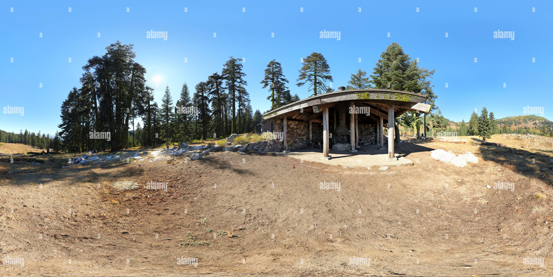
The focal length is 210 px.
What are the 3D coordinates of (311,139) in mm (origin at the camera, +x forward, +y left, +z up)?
(21280, -3469, -75)

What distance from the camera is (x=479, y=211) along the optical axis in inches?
293

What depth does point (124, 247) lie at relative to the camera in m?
5.20

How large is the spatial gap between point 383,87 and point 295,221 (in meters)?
28.1

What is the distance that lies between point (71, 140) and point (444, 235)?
47.9m

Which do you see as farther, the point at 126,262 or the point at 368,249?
the point at 368,249

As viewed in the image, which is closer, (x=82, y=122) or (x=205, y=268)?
(x=205, y=268)

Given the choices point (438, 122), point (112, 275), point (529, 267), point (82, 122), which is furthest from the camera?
point (438, 122)

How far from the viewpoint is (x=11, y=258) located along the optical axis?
4.09 metres

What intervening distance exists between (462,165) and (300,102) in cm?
999

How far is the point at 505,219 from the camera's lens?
674 centimetres

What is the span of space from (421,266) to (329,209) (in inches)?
137

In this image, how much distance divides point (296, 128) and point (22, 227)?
1718cm

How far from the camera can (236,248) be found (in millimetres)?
5336

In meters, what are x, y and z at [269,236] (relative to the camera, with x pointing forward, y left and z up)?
(6.12, 0.20, -2.78)

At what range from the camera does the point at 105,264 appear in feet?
13.6

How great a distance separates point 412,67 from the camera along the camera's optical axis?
28551 millimetres

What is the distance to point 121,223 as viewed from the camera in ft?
21.9

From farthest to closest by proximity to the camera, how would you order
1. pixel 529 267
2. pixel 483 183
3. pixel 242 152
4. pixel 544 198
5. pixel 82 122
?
pixel 82 122 → pixel 242 152 → pixel 483 183 → pixel 544 198 → pixel 529 267

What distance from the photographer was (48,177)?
936 cm

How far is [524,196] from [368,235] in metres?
6.60

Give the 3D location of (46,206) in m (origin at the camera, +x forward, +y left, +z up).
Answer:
(6.60, 7.21, -2.12)
